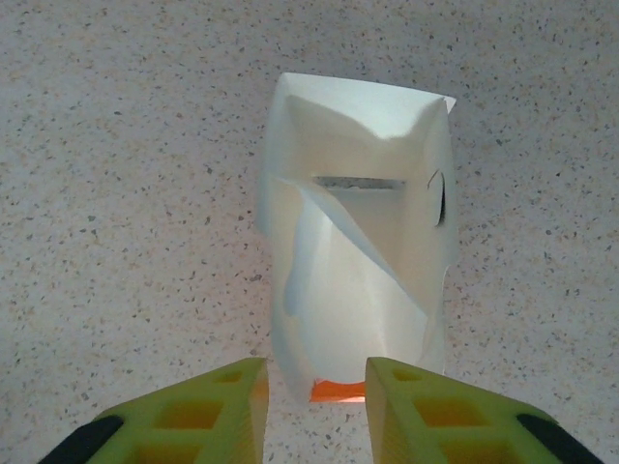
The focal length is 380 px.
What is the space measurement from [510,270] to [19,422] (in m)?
0.307

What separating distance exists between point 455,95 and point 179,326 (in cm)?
23.2

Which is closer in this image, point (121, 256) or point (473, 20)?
point (121, 256)

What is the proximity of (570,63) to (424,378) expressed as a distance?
0.930 ft

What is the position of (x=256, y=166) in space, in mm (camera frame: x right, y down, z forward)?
(-34, -44, 241)

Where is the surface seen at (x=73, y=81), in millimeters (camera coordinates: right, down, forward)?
(-155, -101, 244)

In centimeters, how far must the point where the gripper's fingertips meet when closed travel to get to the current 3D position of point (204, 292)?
15.2

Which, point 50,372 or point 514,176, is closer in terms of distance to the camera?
point 50,372

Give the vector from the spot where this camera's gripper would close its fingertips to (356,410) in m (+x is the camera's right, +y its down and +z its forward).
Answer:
(0.026, 0.069, 0.131)

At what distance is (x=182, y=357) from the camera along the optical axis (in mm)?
224

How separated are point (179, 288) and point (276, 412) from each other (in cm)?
9.4

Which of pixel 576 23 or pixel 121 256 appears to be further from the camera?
pixel 576 23

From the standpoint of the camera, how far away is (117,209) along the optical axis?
234 mm

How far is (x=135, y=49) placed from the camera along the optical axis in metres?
0.249

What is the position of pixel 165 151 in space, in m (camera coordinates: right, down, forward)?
(-0.092, -0.054, 0.241)

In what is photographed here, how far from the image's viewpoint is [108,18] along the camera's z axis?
0.251 m

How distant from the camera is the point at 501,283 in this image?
23.7cm

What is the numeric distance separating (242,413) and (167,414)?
15 millimetres

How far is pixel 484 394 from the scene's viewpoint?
0.227ft

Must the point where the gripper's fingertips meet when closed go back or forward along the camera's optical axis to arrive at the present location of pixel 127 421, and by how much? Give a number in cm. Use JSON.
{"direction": "back", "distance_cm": 3.1}

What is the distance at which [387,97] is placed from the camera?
12.0cm

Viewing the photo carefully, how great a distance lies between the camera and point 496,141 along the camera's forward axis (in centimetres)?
25.0

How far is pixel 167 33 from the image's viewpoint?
25.1 centimetres

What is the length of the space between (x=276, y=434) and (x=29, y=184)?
0.708ft

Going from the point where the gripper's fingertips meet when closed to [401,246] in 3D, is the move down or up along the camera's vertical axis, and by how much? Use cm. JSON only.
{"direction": "up", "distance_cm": 2.8}
